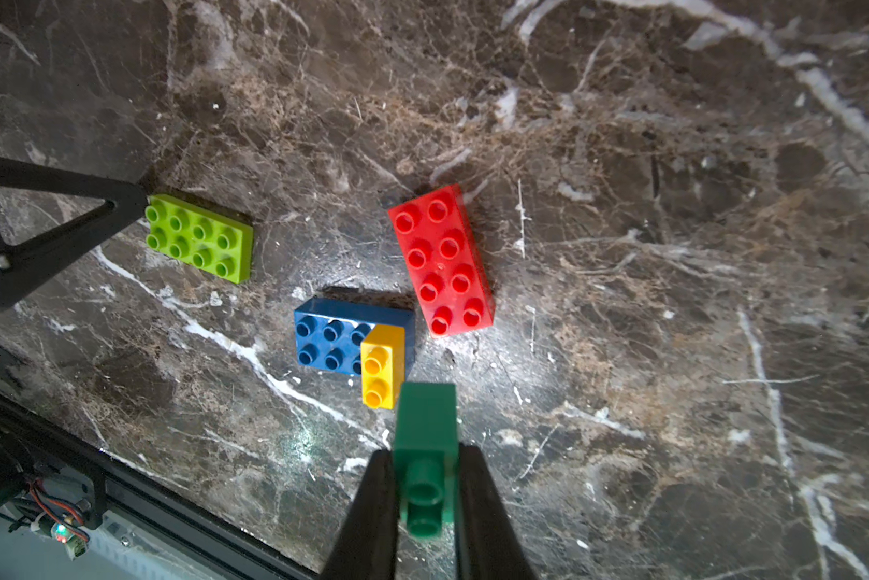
<question>If the arm slides the lime brick at (205, 239) to the right in the image, does that move it toward or away from the yellow brick at (384, 341)?
(a) toward
(b) away from</question>
<answer>a</answer>
<question>To push the lime brick at (205, 239) toward the yellow brick at (384, 341), which side of the lime brick at (205, 239) does my hand go on, left or right, from the camera's view?
(a) left
(b) right</question>
<answer>a</answer>
<question>If you cropped rows off the top of the photo one at a time, which of the lime brick at (205, 239) or the yellow brick at (384, 341) would disappear first?
(a) the yellow brick
(b) the lime brick</question>
<answer>b</answer>
